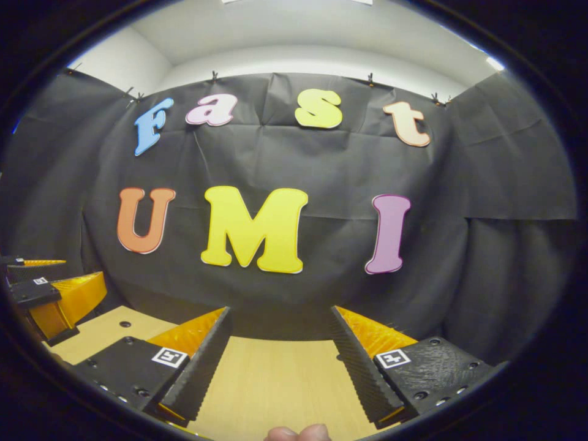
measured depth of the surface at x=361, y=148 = 71.9 cm.
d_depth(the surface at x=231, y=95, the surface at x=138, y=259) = 13.1 cm.
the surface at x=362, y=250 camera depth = 66.4 cm.
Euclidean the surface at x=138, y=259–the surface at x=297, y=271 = 63.5 cm.
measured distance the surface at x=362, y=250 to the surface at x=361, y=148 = 45.9 cm.
